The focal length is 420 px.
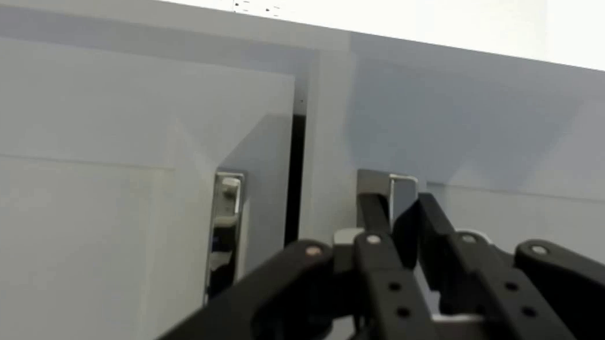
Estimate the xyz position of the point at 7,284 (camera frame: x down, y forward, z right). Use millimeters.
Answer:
(50, 189, -128)

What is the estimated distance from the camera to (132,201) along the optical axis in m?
0.201

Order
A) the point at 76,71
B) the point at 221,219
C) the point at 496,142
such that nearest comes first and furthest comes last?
the point at 221,219
the point at 76,71
the point at 496,142

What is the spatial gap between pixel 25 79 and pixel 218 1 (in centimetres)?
41.9

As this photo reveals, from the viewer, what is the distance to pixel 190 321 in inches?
3.66

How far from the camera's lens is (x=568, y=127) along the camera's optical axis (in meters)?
0.256

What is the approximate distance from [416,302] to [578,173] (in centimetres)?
21.7

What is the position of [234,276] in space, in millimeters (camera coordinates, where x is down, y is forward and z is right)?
(44, 177, -28)

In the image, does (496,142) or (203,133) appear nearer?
(203,133)

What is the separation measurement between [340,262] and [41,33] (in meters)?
0.197

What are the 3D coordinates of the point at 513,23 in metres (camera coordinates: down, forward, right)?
(-0.232, 0.660, 0.333)

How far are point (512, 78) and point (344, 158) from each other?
0.142 metres

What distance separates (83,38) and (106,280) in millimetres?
123

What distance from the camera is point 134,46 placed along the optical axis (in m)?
0.227

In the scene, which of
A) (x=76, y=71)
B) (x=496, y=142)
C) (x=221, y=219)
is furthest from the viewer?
(x=496, y=142)

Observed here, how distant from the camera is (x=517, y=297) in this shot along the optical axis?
0.092m

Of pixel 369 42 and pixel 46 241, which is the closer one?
pixel 46 241

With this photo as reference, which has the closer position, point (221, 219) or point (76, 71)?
point (221, 219)

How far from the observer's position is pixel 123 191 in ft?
0.660

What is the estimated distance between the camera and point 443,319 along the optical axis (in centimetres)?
9.5

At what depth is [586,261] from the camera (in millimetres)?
113

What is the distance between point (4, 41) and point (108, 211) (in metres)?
0.093

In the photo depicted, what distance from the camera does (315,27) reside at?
25.2 centimetres
